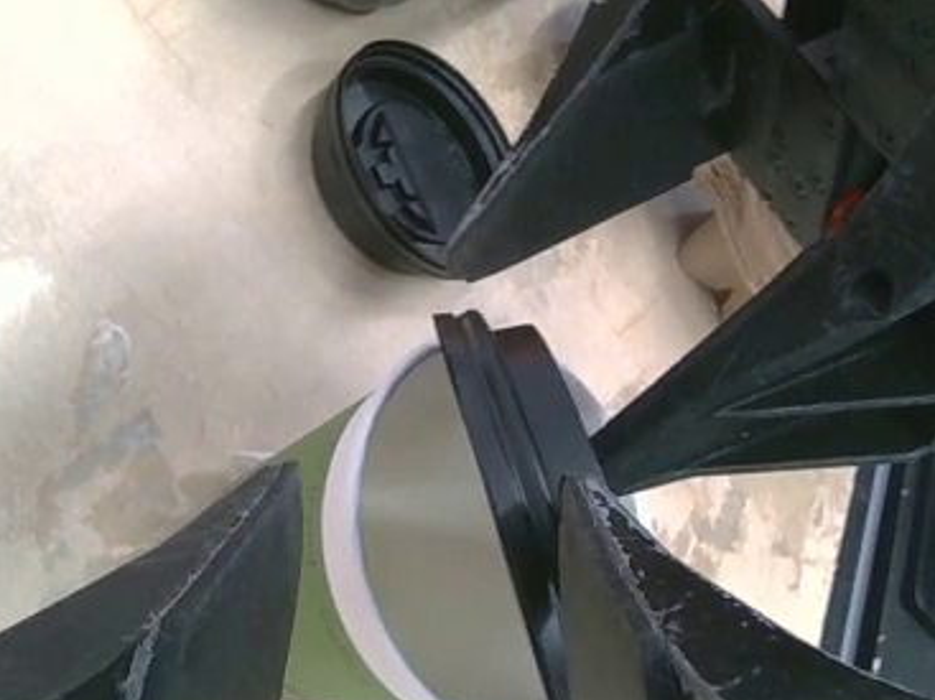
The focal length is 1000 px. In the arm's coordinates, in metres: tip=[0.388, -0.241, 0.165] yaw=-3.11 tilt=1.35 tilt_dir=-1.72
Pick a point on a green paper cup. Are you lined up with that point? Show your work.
Green paper cup: pixel (406, 630)
Spot straight below the gripper: (86, 624)
Offset right in the image ≈ 0.021 m
Offset up in the image ≈ -0.013 m
Image right, in the arm's axes = (cos(yaw), sin(yaw)) = (cos(-3.11), sin(-3.11)) = (-1.000, -0.032)
Image up, in the arm's axes = (-sin(yaw), cos(yaw)) = (0.032, -1.000)
Move = offset right × image right + offset up × image up = 0.021 × (-1.000, -0.032) + (-0.013) × (0.032, -1.000) = (-0.021, 0.012) m
Target = tip + move = (0.388, -0.241) + (-0.021, 0.012) = (0.367, -0.229) m
Distance to move = √((-0.021)² + 0.012²) = 0.024 m
Lined up (within 0.02 m)? 0.024 ≥ 0.02, so no
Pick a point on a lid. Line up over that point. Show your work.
Lid: pixel (406, 138)
Spot straight below the gripper: (86, 624)
Offset right in the image ≈ 0.087 m
Offset up in the image ≈ 0.185 m
Image right, in the arm's axes = (cos(yaw), sin(yaw)) = (cos(-3.11), sin(-3.11)) = (-1.000, -0.032)
Image up, in the arm's axes = (-sin(yaw), cos(yaw)) = (0.032, -1.000)
Move = offset right × image right + offset up × image up = 0.087 × (-1.000, -0.032) + 0.185 × (0.032, -1.000) = (-0.081, -0.188) m
Target = tip + move = (0.388, -0.241) + (-0.081, -0.188) = (0.307, -0.429) m
Distance to move = √((-0.081)² + (-0.188)²) = 0.205 m
Lined up already (within 0.02 m)? 0.205 ≥ 0.02, so no
